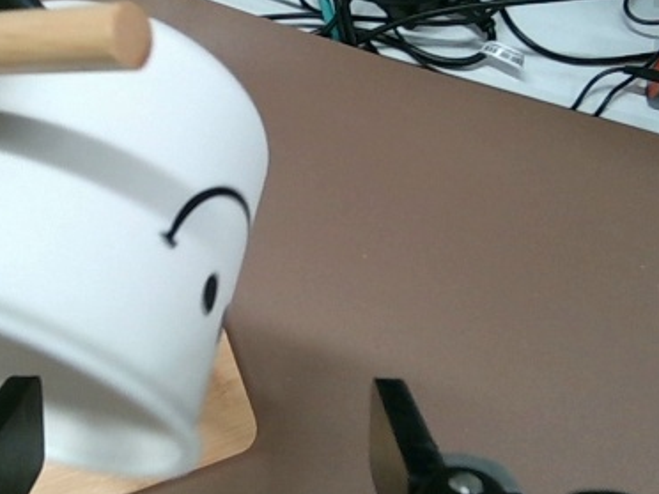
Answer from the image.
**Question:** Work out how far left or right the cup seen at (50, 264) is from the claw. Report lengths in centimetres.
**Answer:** 2.3 cm left.

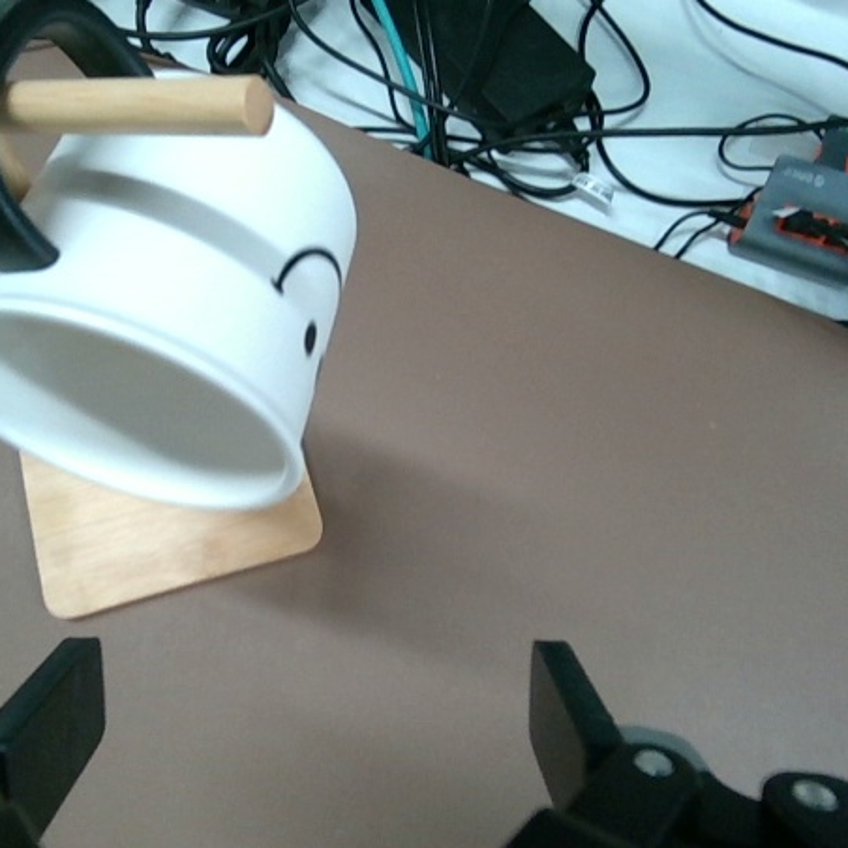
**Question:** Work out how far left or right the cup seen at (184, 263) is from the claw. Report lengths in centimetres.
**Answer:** 2.6 cm left.

